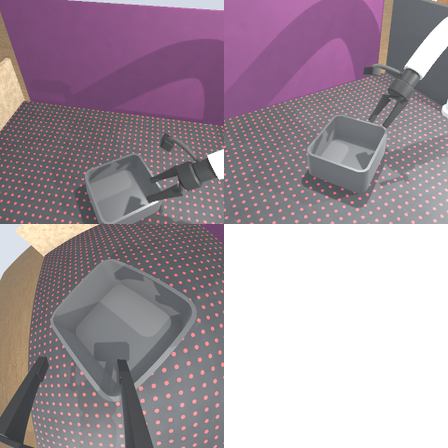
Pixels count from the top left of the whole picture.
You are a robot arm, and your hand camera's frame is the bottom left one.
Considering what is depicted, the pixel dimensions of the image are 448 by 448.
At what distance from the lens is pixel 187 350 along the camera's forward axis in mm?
220

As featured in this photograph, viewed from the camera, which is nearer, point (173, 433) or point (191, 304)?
point (191, 304)

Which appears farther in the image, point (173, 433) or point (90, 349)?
point (90, 349)

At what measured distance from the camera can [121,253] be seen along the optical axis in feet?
1.146

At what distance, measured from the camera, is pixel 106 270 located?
26.0 cm

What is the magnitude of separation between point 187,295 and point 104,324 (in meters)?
0.209

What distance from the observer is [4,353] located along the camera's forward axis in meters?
1.639

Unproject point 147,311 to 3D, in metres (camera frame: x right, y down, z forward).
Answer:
(0.078, -0.053, 0.267)

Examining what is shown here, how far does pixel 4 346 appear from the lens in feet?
5.583

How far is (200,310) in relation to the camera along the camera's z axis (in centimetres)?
22.8

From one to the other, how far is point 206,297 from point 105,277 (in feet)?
0.794

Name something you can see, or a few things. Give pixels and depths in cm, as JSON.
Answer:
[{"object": "bin", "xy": [121, 324], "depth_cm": 27.9}]

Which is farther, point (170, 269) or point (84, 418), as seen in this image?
point (170, 269)

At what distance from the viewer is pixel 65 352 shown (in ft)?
1.023

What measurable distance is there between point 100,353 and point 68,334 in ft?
0.270

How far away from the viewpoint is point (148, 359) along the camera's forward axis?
239 millimetres

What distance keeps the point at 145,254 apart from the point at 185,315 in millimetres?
243

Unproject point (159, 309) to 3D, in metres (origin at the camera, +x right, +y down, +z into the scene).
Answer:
(0.104, -0.056, 0.258)
